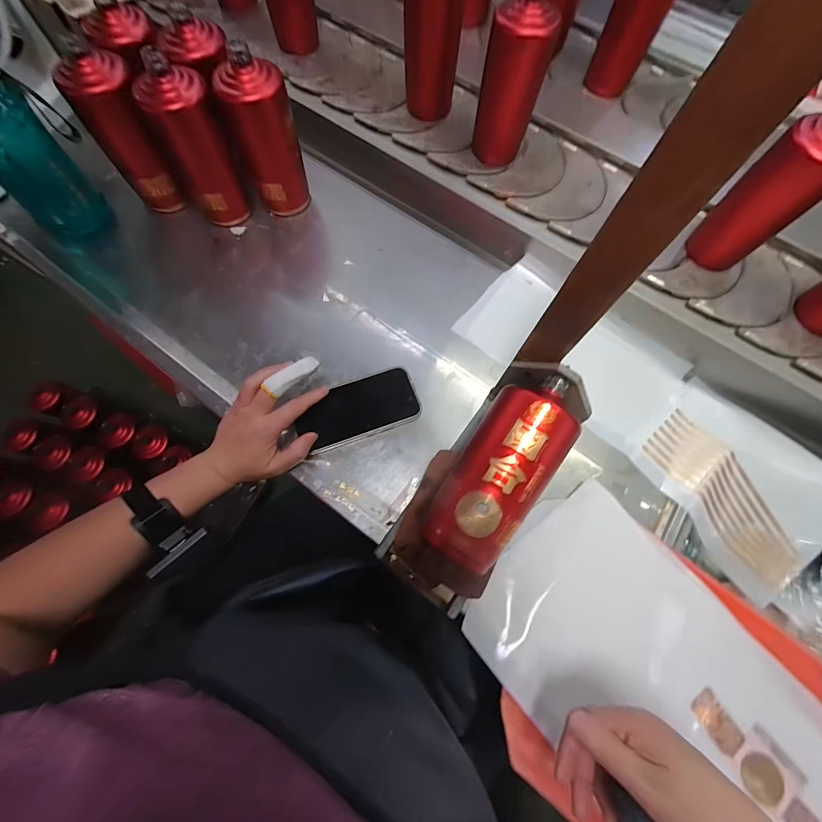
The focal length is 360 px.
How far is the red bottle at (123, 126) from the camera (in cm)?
49.6
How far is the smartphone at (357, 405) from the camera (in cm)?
45.0
